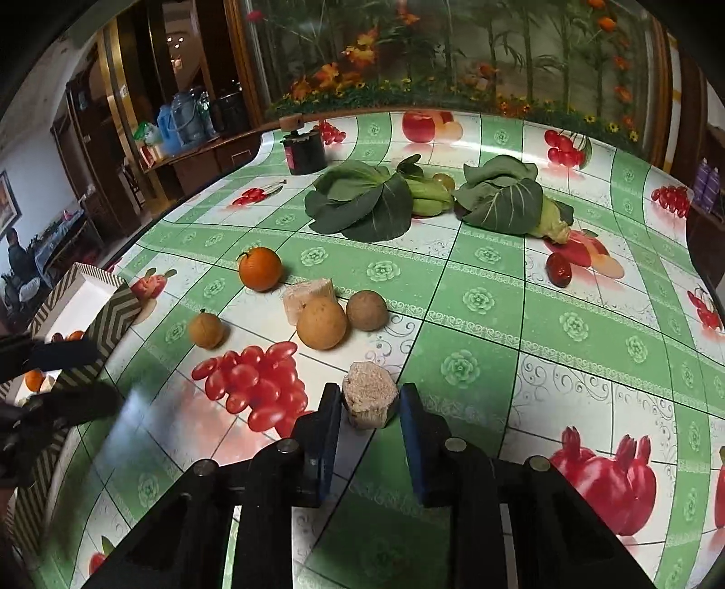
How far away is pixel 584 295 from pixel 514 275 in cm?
6.0

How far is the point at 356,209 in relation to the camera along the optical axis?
22.4 centimetres

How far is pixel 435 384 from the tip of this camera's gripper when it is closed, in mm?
35

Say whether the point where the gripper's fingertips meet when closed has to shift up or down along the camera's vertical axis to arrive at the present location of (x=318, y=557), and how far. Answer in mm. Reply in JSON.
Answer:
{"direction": "down", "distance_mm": 64}

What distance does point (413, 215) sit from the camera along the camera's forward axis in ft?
0.797

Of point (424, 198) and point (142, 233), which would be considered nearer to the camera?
point (424, 198)

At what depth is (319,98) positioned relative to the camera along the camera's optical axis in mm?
924

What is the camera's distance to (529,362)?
13.5 centimetres

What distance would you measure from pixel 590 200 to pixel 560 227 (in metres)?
0.172

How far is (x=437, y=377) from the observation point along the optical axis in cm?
13.8

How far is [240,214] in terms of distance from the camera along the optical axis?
0.976ft

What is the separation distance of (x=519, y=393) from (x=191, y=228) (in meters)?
0.391

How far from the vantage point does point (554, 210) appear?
18.1 cm

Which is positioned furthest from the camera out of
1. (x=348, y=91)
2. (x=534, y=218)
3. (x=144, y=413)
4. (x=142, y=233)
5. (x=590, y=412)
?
(x=348, y=91)

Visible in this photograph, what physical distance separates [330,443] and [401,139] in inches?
16.55

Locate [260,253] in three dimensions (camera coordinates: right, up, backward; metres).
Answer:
(-0.072, 0.048, -0.180)

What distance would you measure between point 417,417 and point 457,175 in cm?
31.7

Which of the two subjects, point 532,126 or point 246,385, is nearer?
point 246,385

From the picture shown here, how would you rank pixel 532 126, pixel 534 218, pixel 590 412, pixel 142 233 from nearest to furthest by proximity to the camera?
pixel 590 412
pixel 534 218
pixel 532 126
pixel 142 233

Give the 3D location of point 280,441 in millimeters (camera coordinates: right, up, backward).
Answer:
(-27, -38, -80)

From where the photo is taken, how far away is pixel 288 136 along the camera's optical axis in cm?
32.9

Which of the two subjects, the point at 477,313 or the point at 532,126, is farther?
the point at 532,126

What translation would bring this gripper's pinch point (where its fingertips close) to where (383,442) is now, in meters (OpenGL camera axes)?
(0.007, -0.018, 0.010)

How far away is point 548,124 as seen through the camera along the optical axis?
68.7 cm

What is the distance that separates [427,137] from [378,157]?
81 mm

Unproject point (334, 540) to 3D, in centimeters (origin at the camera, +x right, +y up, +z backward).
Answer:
(-1.3, -9.3, -9.2)

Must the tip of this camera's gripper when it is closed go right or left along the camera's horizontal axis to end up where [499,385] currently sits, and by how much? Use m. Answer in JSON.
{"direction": "right", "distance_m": 0.068}
